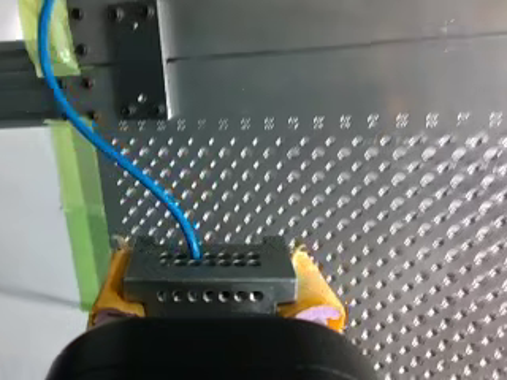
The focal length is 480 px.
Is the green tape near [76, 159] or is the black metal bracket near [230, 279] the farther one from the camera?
green tape
